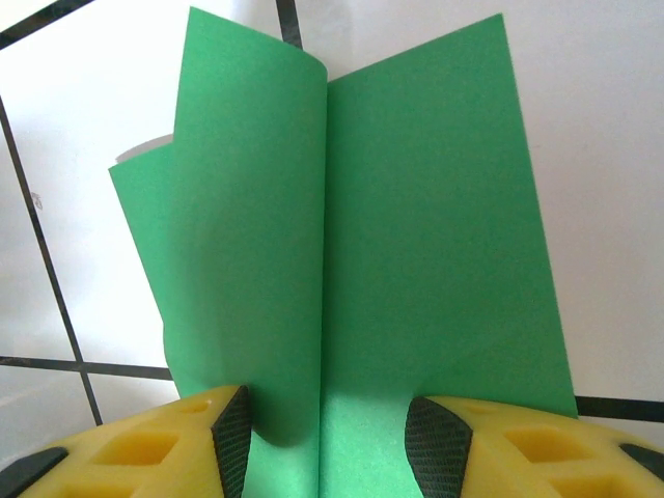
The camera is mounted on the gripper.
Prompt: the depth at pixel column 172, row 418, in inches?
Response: 2.9 in.

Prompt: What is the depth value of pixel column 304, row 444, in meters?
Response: 0.091 m.

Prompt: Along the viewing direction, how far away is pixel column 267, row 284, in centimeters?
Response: 8.0 cm.

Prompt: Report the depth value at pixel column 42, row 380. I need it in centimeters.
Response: 13.1 cm.

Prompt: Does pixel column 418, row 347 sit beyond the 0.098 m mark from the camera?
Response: No.

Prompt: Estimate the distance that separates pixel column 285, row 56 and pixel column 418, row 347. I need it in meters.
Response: 0.056 m.

